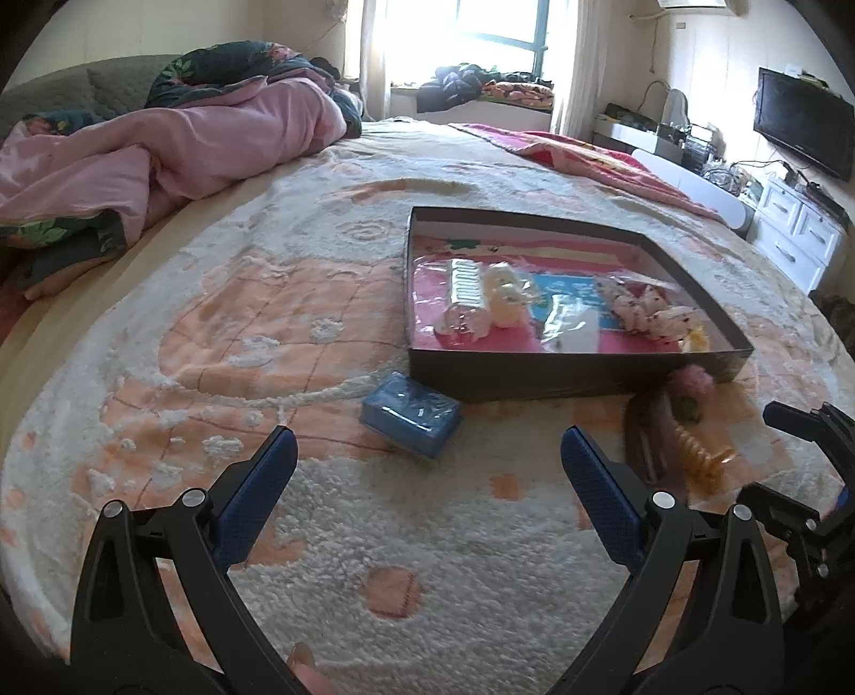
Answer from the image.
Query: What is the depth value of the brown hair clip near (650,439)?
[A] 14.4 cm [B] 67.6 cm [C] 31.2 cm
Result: [A]
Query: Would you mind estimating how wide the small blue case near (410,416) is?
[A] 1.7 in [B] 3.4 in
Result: [A]
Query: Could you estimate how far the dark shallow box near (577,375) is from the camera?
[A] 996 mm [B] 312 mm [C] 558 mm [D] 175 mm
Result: [D]
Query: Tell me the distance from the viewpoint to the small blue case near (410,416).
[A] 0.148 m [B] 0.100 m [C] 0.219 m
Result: [A]
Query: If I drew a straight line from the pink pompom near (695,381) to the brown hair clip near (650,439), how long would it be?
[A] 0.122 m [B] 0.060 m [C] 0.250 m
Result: [B]
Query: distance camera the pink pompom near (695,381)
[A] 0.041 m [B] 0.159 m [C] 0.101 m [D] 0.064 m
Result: [B]
